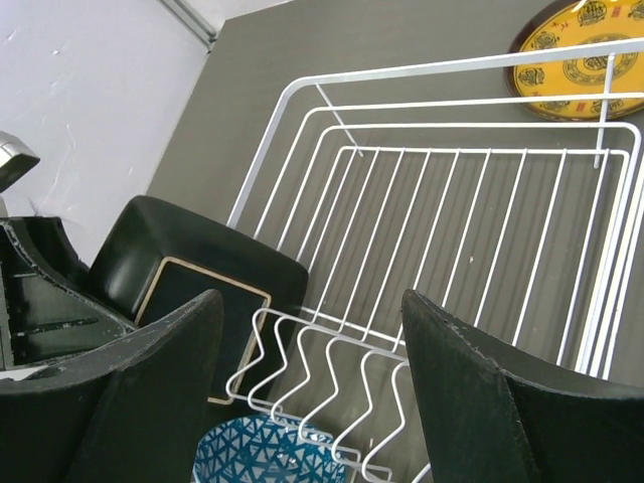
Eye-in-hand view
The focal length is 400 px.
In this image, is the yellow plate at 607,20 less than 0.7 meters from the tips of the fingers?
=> yep
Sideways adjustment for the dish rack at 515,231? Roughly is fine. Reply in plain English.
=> Probably 0.17 meters right.
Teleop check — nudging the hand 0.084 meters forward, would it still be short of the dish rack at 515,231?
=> yep
